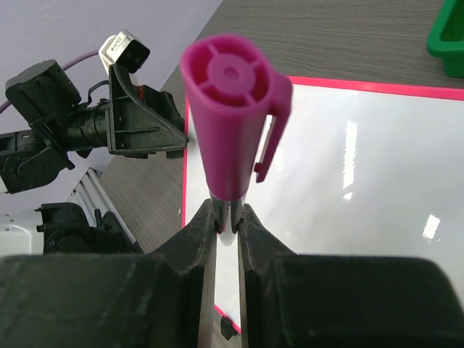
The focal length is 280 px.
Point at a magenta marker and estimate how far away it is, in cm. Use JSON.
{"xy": [234, 87], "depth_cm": 4.5}
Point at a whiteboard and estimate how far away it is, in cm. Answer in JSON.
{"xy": [365, 180], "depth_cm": 19.5}
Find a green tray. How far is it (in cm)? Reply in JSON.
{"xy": [445, 41], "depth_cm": 29.9}
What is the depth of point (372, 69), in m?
0.392
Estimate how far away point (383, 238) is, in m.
0.192
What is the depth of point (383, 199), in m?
0.188
